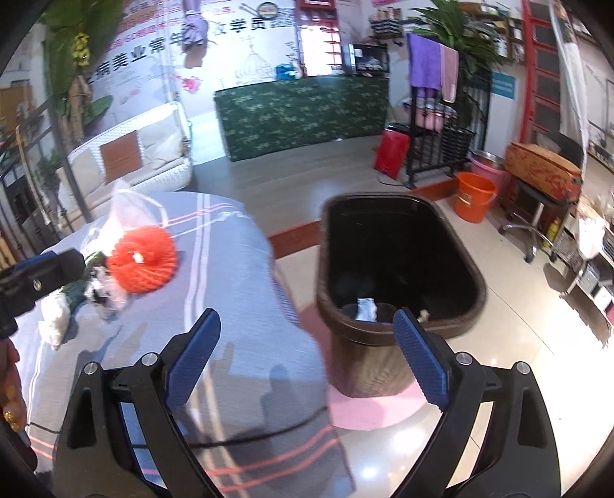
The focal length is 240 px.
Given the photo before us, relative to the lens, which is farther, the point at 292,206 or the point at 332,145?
the point at 332,145

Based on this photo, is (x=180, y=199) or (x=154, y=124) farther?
(x=154, y=124)

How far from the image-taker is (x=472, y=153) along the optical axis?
137.1 cm

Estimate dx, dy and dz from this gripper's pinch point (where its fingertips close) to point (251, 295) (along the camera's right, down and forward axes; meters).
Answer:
(-0.052, 0.006, 0.076)

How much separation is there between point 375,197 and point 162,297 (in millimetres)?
379

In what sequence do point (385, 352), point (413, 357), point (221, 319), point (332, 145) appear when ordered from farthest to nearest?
point (332, 145) > point (385, 352) > point (221, 319) > point (413, 357)

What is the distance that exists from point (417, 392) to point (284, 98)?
2.352m

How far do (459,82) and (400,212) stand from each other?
4.913 feet

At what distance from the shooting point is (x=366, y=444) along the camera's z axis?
0.520 m

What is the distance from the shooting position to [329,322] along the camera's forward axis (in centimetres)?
22.6

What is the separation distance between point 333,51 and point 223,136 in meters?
1.646

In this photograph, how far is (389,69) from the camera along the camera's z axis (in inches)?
81.46

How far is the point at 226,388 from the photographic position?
13.5 cm

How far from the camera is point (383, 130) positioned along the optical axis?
2.478m

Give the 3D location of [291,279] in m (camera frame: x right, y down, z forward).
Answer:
(-0.079, 0.145, 1.088)

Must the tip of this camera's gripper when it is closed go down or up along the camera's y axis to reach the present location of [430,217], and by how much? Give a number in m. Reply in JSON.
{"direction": "up", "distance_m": 0.090}

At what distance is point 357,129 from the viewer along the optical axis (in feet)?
7.742

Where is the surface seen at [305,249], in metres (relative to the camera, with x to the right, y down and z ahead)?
(-0.017, 0.007, 1.242)

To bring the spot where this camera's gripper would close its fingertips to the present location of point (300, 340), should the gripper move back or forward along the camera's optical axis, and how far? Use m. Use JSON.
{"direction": "forward", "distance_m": 0.045}

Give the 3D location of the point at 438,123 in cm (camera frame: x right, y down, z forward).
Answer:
(83.0, -80.3, 119.8)

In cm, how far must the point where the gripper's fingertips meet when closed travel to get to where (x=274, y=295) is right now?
8.6

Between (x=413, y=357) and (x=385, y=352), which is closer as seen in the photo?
(x=413, y=357)

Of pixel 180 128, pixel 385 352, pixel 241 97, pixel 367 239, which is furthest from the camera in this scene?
pixel 241 97

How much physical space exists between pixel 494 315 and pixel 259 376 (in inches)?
42.61

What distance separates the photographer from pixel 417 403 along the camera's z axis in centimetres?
37.2

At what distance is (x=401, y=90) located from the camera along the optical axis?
207.6cm

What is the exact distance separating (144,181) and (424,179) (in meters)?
1.822
